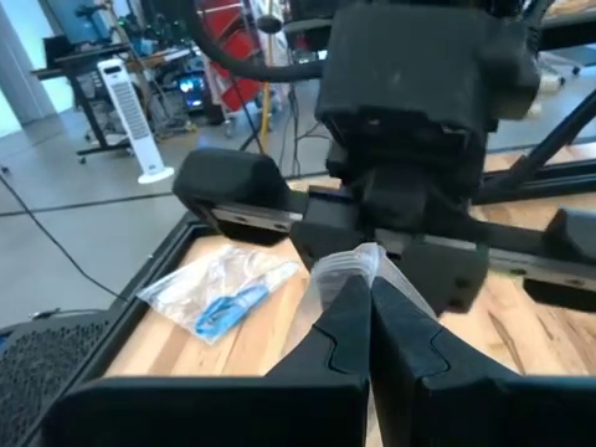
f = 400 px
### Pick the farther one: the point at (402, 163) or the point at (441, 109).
The point at (402, 163), I'd say.

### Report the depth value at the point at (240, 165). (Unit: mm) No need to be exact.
About 168 millimetres from the camera.

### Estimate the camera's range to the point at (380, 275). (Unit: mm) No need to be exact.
That's 109 millimetres.

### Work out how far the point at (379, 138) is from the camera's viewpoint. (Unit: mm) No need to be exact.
138 millimetres.

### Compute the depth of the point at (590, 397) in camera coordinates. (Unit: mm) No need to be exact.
Roughly 33 millimetres from the viewpoint.

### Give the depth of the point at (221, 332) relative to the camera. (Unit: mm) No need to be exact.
472 millimetres, roughly.

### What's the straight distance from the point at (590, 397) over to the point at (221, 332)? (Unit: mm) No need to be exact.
My estimate is 467 millimetres.

